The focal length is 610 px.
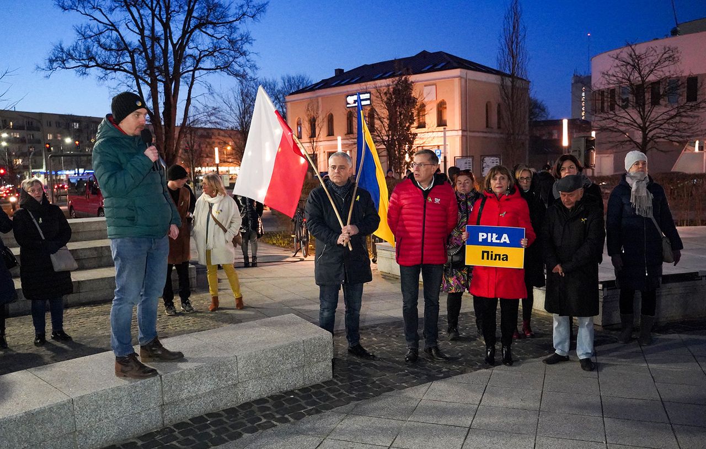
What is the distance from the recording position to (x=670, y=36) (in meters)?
39.9

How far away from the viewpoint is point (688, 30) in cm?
4722

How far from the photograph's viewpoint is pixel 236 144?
208 ft

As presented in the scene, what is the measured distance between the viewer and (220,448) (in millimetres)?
4320

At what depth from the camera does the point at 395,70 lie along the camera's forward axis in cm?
4806

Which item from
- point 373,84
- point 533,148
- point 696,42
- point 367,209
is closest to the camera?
point 367,209

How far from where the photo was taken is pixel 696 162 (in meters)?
34.2

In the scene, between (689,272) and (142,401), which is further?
(689,272)

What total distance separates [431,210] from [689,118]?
3465 centimetres

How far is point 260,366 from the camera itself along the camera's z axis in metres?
5.23

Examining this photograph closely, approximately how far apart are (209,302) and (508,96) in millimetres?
38101

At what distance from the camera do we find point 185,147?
67500 mm

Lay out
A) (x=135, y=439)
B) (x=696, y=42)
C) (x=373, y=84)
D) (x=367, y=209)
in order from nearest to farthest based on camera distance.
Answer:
(x=135, y=439) → (x=367, y=209) → (x=696, y=42) → (x=373, y=84)

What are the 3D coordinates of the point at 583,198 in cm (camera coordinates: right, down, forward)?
(225, -26, 597)

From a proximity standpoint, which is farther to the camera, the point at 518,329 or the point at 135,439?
the point at 518,329

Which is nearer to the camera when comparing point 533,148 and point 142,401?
point 142,401

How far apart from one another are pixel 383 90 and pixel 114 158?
44.5 meters

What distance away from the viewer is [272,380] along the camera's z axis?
210 inches

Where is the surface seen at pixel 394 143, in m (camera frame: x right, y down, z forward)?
(2.73, -5.36, 40.47)

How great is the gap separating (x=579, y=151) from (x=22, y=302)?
38.8 ft

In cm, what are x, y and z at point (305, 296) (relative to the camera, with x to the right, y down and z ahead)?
(-76, 114, 968)

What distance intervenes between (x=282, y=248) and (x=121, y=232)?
12.3 metres

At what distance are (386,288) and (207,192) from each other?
11.1 feet
